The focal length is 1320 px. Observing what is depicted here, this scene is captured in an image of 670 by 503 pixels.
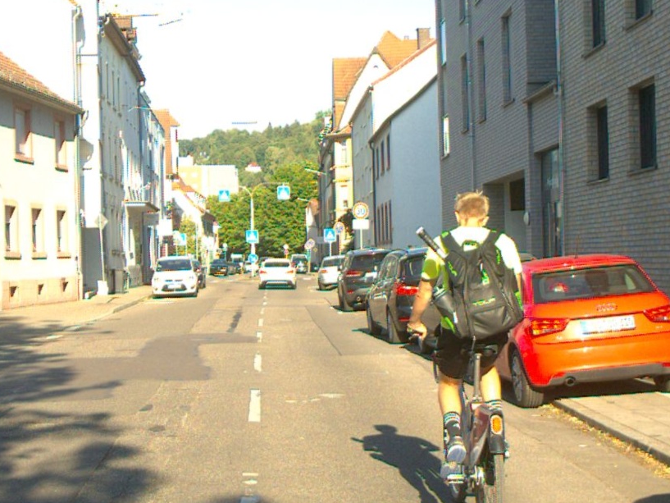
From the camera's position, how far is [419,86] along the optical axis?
2723 inches

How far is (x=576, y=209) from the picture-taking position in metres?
24.8

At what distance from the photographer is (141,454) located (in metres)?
10.3

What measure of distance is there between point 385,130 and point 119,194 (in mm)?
12838

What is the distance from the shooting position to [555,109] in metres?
26.5

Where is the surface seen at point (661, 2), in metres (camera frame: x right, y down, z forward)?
(4.59, -3.37, 19.34)

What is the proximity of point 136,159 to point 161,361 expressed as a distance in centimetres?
5334

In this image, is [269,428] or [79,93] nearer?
[269,428]

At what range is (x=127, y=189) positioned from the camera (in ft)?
216

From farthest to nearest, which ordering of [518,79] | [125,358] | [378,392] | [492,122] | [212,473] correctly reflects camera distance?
[492,122], [518,79], [125,358], [378,392], [212,473]

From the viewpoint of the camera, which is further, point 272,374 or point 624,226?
point 624,226

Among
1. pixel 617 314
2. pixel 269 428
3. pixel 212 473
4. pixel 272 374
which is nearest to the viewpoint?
pixel 212 473

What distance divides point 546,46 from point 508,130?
274 centimetres

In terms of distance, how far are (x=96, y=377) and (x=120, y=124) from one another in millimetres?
48020

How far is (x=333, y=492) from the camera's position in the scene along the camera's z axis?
28.7ft

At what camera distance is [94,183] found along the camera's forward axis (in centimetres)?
5027

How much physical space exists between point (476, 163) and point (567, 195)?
10.4 metres

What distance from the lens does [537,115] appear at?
28.2 meters

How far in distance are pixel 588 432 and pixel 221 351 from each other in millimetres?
10915

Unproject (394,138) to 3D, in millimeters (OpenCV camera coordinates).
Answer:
(2558, -4778, 58959)

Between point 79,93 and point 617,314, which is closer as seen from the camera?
point 617,314

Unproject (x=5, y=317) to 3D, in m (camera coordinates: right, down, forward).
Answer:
(-9.01, 1.73, 35.61)

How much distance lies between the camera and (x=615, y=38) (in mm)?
21795
